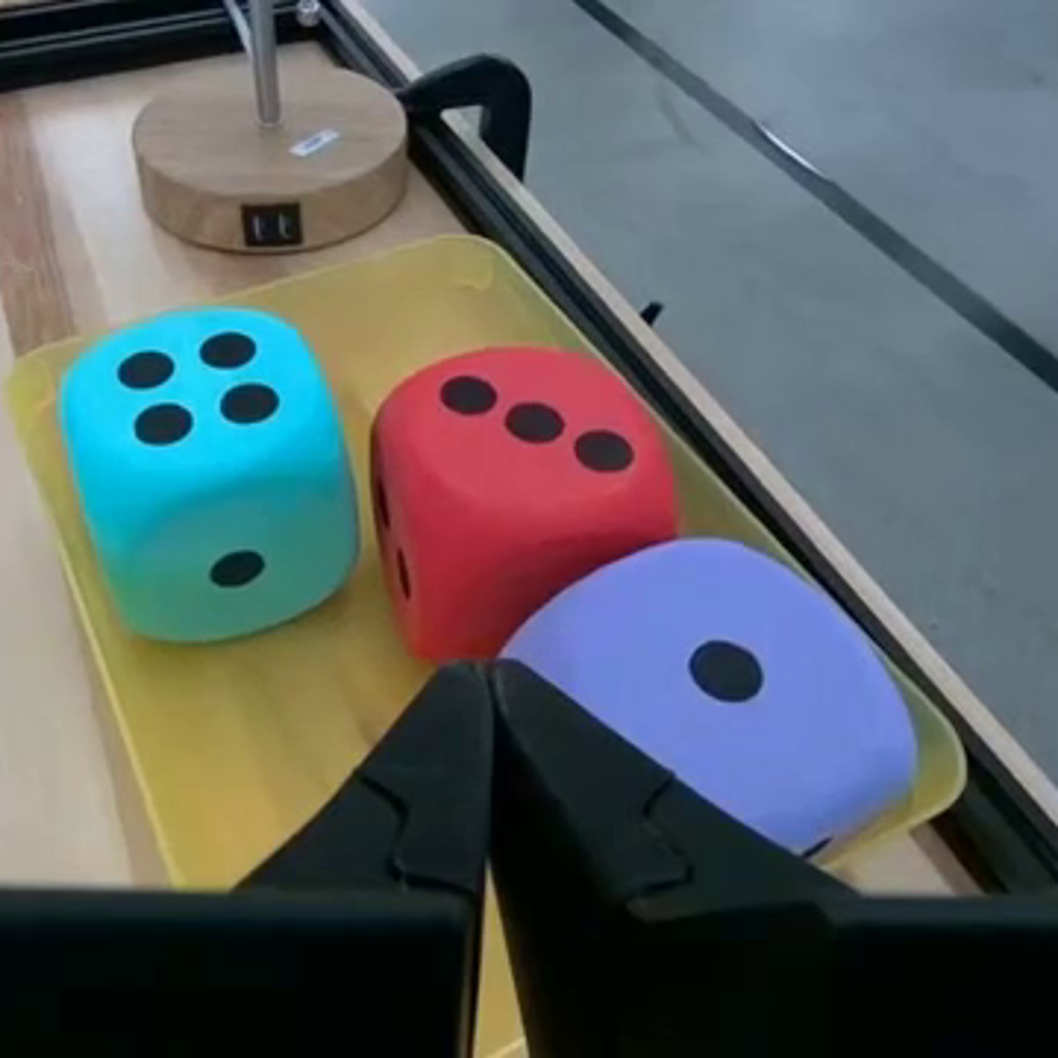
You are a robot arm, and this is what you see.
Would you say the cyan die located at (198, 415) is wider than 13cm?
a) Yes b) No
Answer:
b
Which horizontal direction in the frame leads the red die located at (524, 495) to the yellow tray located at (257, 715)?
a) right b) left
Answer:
b
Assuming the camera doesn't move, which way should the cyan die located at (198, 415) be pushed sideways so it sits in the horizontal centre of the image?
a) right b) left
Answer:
a
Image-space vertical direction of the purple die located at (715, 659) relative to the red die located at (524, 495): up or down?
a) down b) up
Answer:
a
